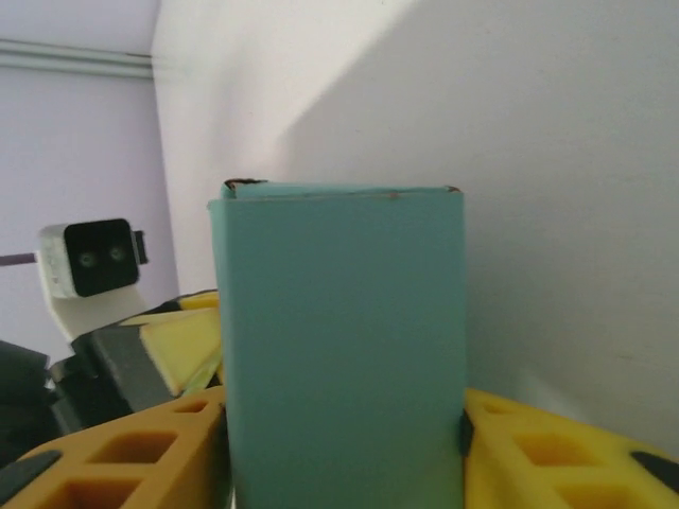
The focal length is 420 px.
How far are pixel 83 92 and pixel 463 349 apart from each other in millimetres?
738

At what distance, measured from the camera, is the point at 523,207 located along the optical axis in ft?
0.330

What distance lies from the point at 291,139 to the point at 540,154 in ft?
0.482

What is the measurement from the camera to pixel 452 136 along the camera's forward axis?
0.118 meters

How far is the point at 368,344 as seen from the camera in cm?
7.2

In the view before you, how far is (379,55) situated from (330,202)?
97 mm

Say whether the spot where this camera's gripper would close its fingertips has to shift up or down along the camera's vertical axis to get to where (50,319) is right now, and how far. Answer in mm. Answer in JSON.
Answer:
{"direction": "down", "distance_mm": 64}

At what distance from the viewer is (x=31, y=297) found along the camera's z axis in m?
0.609

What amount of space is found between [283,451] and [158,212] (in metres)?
0.690

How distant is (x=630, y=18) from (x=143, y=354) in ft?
0.631

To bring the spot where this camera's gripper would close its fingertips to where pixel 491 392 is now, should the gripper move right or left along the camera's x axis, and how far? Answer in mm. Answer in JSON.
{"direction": "right", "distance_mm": 41}

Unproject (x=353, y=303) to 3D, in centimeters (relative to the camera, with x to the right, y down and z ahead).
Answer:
(0.2, 0.8, 7.1)

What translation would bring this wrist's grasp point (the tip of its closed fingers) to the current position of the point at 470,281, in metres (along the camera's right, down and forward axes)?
(0.036, -0.028, 0.025)

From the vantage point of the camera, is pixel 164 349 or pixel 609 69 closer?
pixel 609 69

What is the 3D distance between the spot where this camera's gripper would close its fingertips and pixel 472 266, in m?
0.054

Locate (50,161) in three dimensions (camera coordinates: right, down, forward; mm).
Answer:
(-435, -138, 613)

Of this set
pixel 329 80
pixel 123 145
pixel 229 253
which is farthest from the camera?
pixel 123 145

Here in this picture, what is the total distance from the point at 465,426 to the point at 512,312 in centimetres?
4.0

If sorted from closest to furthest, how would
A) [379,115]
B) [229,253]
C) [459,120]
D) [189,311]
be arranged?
[229,253]
[459,120]
[379,115]
[189,311]

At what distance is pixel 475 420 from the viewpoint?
0.075 metres

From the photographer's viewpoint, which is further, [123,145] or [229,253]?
[123,145]

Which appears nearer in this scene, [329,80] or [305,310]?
[305,310]

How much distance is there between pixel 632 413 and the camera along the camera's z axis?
0.084 m

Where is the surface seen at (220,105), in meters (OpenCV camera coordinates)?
(-0.097, -0.119, 0.330)

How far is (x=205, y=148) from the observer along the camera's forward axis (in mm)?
394

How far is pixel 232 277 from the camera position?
6.6 cm

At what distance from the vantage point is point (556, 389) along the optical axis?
0.324 feet
